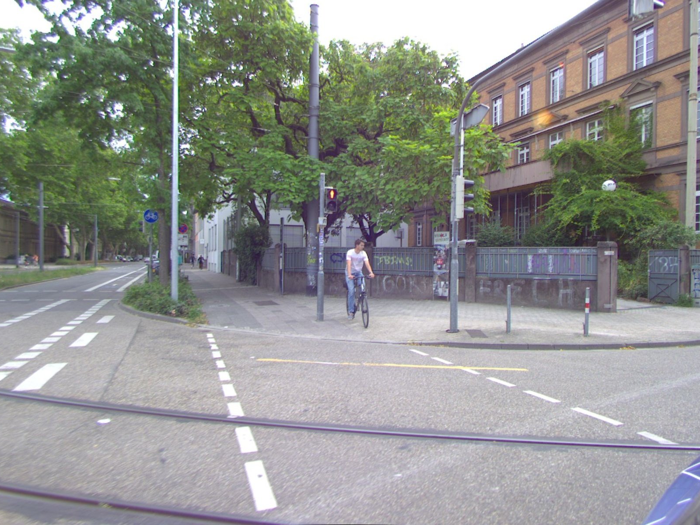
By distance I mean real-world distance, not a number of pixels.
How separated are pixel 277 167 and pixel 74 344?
816 centimetres

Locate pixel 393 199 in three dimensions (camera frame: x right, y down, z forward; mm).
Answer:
(1272, -1759, 12555)

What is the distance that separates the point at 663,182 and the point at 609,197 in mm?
4909

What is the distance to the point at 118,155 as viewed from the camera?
21774 mm

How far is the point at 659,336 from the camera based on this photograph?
904 centimetres

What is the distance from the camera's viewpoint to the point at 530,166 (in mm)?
25673

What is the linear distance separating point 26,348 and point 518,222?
1029 inches

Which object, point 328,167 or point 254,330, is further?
point 328,167

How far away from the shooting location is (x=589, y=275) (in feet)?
41.1

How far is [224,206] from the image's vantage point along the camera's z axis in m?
30.7

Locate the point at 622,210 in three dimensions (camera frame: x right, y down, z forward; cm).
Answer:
(1165, -213, 1862)

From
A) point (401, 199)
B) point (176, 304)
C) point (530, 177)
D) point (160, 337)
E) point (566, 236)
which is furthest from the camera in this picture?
point (530, 177)

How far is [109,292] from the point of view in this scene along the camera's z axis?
1985cm

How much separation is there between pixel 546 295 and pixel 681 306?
4.84 meters

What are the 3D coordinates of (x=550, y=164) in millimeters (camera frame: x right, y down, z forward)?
(11221, -5302, 24338)

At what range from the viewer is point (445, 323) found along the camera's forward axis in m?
10.2

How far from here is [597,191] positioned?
64.5 feet

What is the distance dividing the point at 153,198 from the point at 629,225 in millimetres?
18904

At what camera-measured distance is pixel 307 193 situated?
47.7 feet

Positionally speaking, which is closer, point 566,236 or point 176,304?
point 176,304

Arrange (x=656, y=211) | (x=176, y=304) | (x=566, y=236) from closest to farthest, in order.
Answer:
1. (x=176, y=304)
2. (x=656, y=211)
3. (x=566, y=236)

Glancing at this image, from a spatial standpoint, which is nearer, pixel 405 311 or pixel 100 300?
pixel 405 311

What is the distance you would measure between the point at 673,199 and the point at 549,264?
1242 cm
